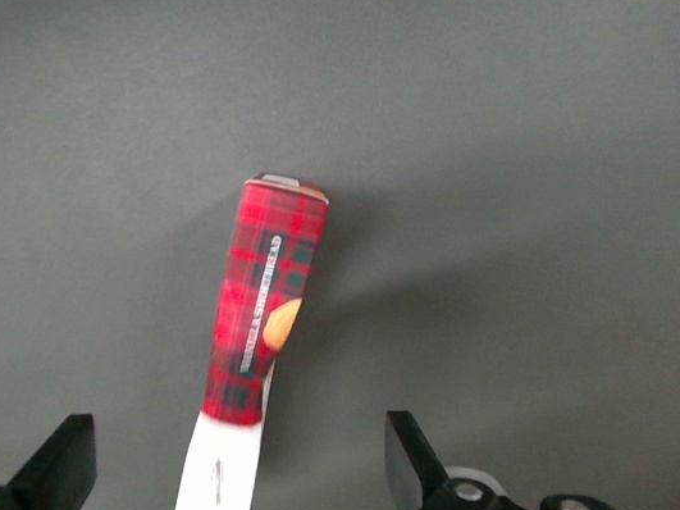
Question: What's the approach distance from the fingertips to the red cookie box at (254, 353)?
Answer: about 0.08 m

